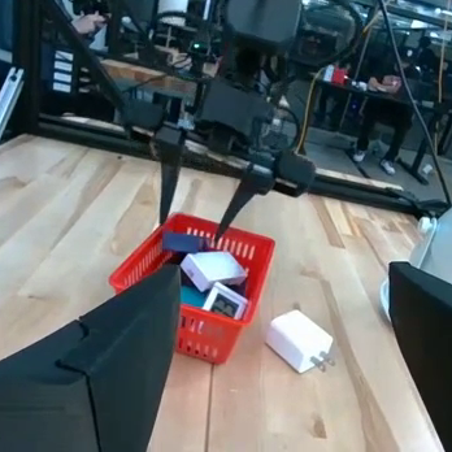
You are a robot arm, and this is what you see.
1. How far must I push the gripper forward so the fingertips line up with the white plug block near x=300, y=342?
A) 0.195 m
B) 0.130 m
A) 0.195 m
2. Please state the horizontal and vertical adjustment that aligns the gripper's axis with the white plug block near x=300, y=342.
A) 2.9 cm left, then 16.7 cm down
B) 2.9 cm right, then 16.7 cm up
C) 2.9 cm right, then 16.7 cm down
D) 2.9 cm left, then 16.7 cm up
C) 2.9 cm right, then 16.7 cm down
